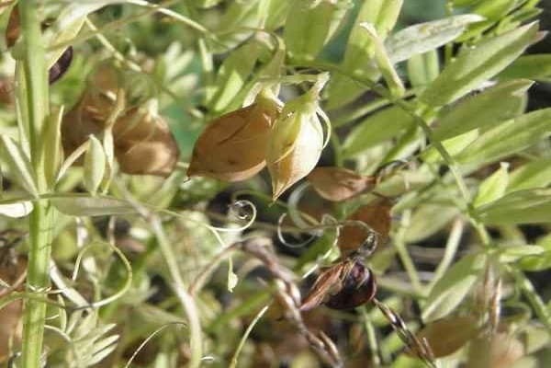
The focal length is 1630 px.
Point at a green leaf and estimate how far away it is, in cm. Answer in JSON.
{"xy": [478, 65], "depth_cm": 19.3}
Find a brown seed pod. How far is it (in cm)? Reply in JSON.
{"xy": [235, 143], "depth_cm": 18.1}
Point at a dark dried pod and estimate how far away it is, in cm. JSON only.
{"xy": [354, 288], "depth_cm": 19.0}
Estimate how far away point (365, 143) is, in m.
0.219
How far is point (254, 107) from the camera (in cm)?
17.9
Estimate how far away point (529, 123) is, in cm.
19.5
